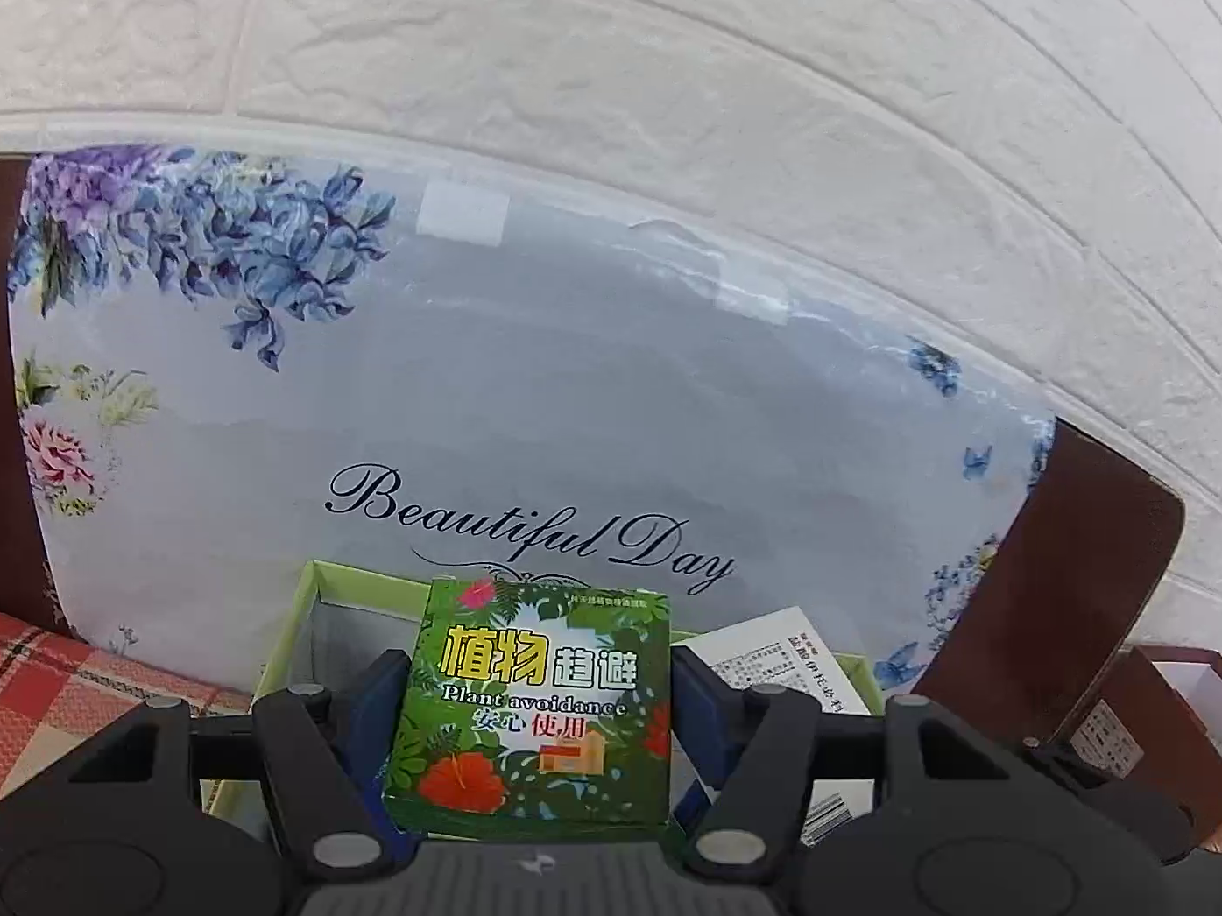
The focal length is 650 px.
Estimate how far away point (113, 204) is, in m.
0.19
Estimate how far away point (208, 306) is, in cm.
21.0
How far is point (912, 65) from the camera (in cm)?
18.6
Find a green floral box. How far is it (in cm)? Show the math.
Pixel: (533, 717)
Opposite edges: (402, 706), (668, 714)
Span in pixels = √((668 - 402)² + (714 - 706)²) = 266 px
Real span ≈ 5.4 cm
Depth = focal length × real span / span in pixels = 650 × 5.4 / 266 = 13.2 cm
